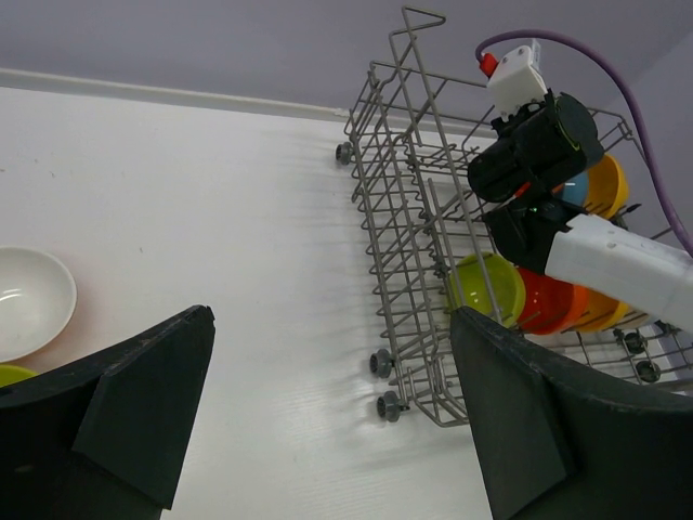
Question: Would you say point (22, 232) is behind point (591, 163), depth-wise, from the camera's view? True or false?
Answer: True

Question: Camera-to-point (248, 49) range, in inches? Number only.
Answer: 23.3

Question: Camera distance of point (110, 261), in inches? Number only.
Answer: 19.0

Question: Which is the more distant of point (587, 449) and point (364, 399)?
Answer: point (364, 399)

Question: What is the distance between point (345, 28) and point (22, 232), measured point to point, in inches? Number only.
Answer: 19.0

Question: Estimate the distance between the camera and point (345, 28). [inches] Number only.
Answer: 23.4

Question: What is the true 3D distance from point (110, 261) to point (591, 163), in inches? Number only.
Answer: 20.2

